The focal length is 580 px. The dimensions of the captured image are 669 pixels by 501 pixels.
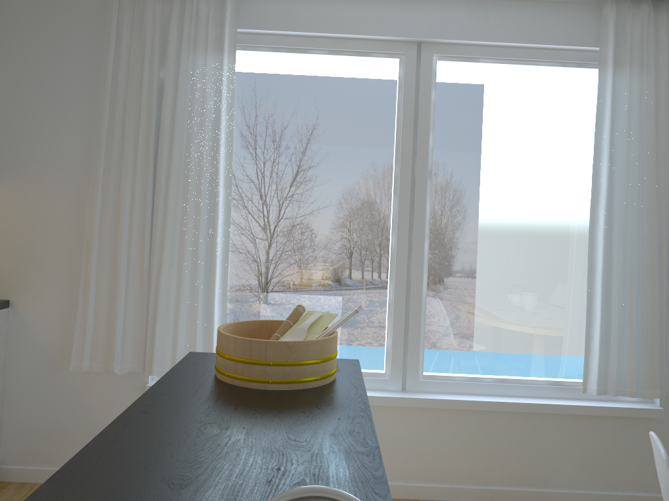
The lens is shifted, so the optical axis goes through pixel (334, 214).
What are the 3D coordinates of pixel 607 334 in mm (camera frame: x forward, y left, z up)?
(3034, -1431, -632)

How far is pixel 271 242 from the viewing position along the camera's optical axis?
3184 millimetres

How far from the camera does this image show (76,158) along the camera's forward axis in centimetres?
309

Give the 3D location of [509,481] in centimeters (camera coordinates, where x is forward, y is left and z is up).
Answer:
(308, -93, -143)

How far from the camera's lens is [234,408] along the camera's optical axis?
1449 mm

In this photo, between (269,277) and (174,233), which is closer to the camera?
(174,233)

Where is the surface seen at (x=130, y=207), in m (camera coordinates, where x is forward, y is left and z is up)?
(3.02, 1.07, 0.03)

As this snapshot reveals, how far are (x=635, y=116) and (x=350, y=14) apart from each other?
5.27ft

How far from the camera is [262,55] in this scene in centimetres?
321

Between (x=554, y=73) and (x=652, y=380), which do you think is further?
(x=554, y=73)

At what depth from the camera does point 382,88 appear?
3.21 metres

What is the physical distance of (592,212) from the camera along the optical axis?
122 inches

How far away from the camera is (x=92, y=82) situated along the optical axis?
10.2 ft

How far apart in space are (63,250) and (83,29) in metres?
1.19

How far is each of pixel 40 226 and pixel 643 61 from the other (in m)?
3.32

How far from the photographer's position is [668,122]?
3041mm

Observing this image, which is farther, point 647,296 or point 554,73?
point 554,73

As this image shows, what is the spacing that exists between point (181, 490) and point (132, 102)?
2.44 m

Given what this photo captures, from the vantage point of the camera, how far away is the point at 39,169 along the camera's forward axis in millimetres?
3087

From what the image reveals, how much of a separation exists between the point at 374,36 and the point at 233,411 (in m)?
2.29

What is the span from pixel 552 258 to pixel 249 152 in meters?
1.78
